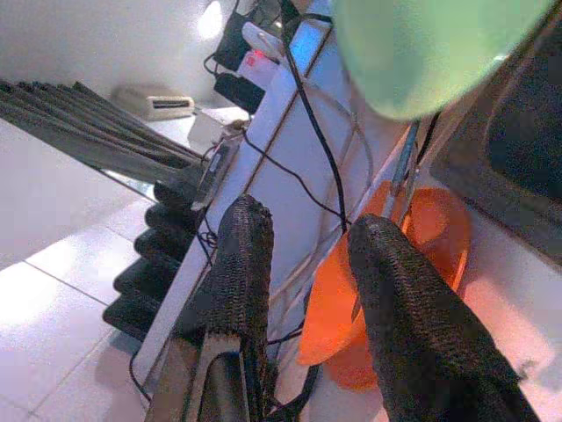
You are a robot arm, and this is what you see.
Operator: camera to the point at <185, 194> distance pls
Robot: 63.2 centimeters
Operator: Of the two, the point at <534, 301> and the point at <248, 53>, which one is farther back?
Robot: the point at <248, 53>
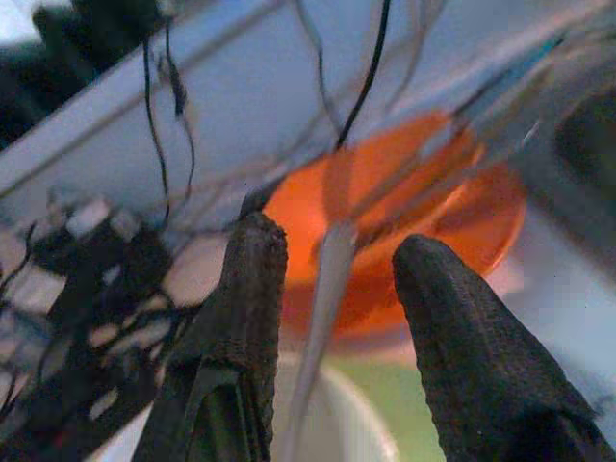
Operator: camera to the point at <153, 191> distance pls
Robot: 51.9 centimeters
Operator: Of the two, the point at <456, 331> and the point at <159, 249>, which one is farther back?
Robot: the point at <159, 249>
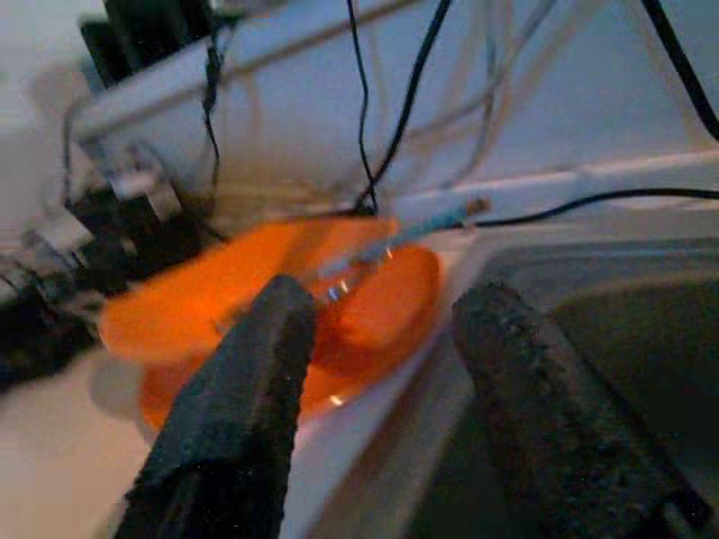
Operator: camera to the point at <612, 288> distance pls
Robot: 26.9 centimeters
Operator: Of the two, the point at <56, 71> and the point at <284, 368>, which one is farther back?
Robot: the point at <56, 71>
